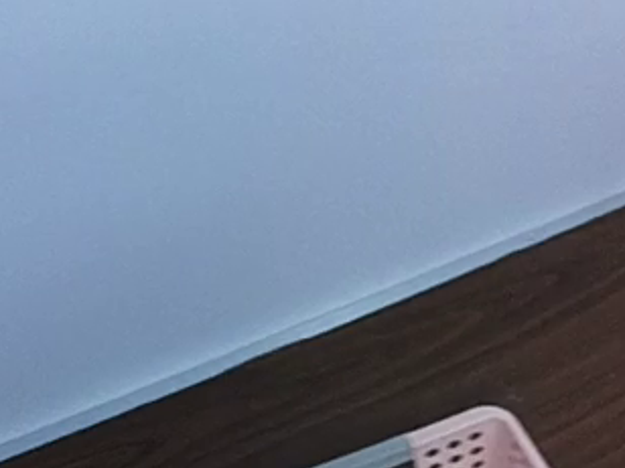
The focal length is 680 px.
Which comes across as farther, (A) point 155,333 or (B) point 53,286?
(A) point 155,333

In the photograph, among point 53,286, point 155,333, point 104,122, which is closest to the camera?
point 104,122

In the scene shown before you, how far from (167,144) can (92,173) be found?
6.0cm

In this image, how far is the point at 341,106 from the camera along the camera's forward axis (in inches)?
21.19

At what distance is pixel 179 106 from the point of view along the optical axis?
0.491 metres

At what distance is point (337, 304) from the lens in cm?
63.4

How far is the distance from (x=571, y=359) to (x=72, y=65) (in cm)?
44.6

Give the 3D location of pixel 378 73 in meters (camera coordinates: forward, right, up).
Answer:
(0.535, 0.052, 0.129)

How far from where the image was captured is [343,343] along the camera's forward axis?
0.594 m

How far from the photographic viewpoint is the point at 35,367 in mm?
552

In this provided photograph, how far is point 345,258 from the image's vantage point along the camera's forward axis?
61.3 centimetres

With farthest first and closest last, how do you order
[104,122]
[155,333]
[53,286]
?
1. [155,333]
2. [53,286]
3. [104,122]

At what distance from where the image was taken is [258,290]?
597mm

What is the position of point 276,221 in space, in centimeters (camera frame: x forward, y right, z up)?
(56.9, -3.0, 1.0)

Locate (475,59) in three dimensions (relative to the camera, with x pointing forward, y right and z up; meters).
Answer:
(0.559, 0.138, 0.150)

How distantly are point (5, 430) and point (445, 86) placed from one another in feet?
1.642

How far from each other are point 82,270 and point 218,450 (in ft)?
0.593

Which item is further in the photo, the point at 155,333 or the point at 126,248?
the point at 155,333

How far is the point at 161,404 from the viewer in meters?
0.575

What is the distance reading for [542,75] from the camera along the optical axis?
0.591 meters

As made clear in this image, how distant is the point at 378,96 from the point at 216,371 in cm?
27.8

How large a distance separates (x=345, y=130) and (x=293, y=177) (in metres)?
0.057

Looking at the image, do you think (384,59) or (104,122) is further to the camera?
(384,59)
